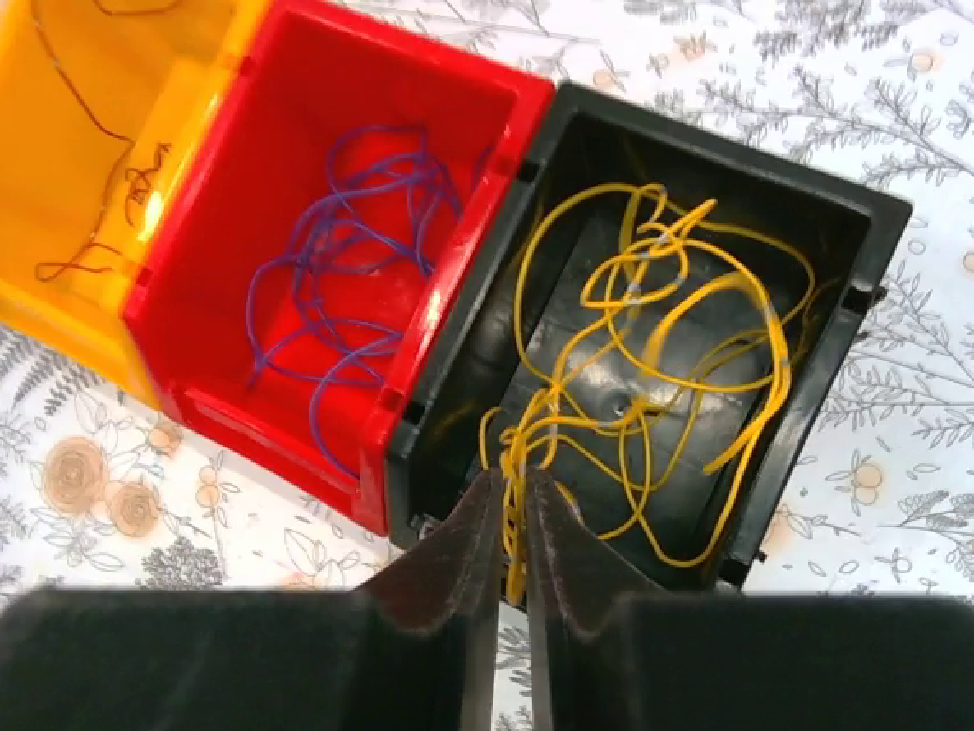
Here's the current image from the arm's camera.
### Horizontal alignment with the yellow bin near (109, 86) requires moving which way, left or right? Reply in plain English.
In the photo, the yellow bin near (109, 86) is found to the left of the gripper.

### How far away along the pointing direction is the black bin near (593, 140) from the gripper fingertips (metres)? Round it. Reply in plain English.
The approach-axis offset between the TCP and the black bin near (593, 140) is 0.13 metres.

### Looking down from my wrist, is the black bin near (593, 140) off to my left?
No

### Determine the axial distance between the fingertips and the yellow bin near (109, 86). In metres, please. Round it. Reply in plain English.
For the fingertips to be even with the yellow bin near (109, 86), the arm must advance 0.24 metres.

